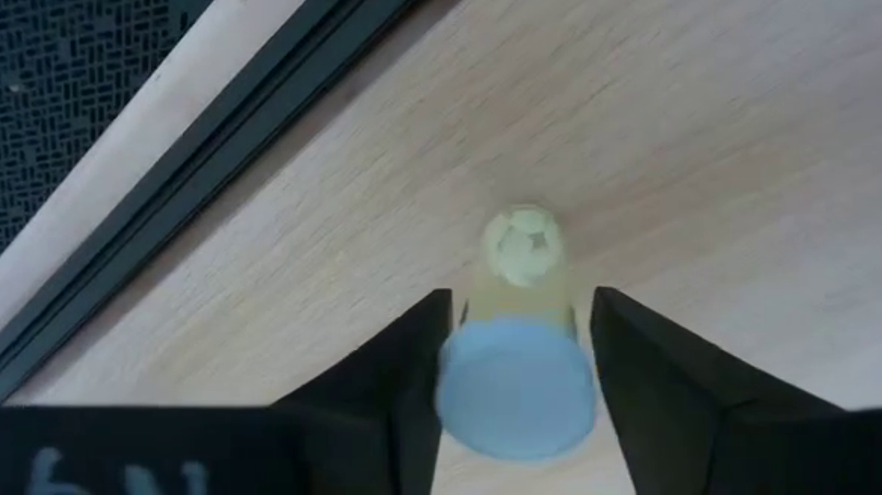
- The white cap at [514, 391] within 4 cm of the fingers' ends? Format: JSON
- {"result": true}
